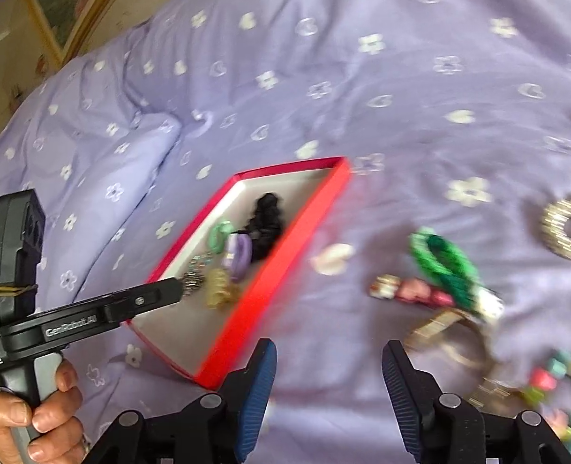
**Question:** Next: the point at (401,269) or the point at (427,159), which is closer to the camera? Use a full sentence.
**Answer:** Out of the point at (401,269) and the point at (427,159), closest to the camera is the point at (401,269).

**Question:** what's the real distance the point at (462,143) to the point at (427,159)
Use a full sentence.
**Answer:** The vector from the point at (462,143) to the point at (427,159) has a length of 4.8 cm.

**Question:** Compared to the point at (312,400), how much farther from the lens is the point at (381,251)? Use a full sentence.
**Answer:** Behind the point at (312,400), at a greater camera distance, sits the point at (381,251), by 7.7 cm.

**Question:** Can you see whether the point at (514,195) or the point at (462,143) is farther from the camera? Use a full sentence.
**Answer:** Between the point at (514,195) and the point at (462,143), the more distant from the lens is the point at (462,143).

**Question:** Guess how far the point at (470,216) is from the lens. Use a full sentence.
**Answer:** The camera is separated from the point at (470,216) by 21.0 cm.

